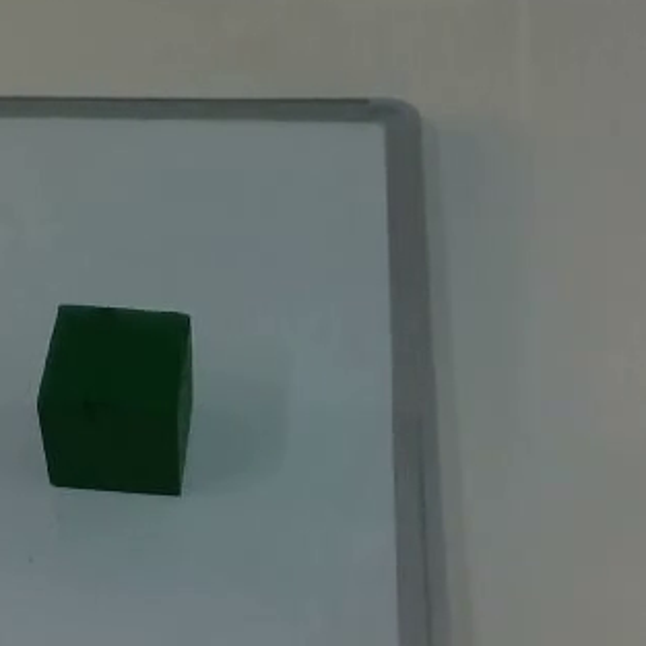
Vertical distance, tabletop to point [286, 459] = 0.000 m
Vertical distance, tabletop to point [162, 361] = 0.055 m
